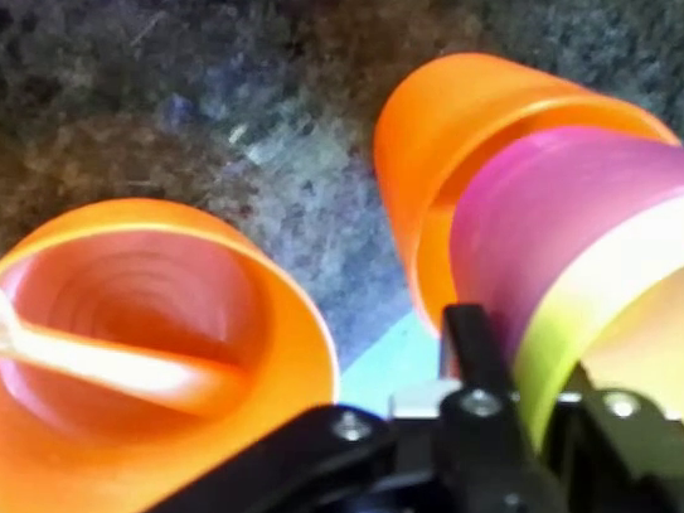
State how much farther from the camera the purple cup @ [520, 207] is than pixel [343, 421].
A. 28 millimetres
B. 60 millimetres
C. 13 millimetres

B.

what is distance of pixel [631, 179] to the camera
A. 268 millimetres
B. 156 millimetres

B.

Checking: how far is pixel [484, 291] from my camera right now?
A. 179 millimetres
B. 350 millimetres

A.

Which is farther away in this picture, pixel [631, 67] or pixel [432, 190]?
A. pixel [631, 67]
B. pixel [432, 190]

A.

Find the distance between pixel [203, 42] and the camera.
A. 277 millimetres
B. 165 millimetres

A.

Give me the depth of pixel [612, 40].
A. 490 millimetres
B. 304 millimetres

B.

